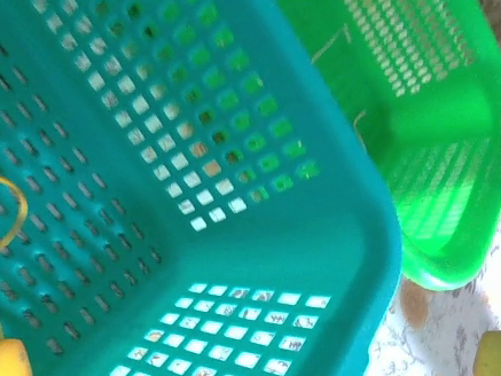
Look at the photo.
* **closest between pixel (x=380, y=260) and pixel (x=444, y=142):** Pixel (x=380, y=260)
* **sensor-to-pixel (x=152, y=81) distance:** 7.8 in
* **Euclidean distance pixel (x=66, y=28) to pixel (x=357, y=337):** 7.1 in
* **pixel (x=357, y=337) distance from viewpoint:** 5.9 in
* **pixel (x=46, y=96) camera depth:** 8.2 in
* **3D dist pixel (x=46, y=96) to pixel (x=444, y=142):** 12.2 in
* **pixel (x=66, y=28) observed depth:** 8.0 in
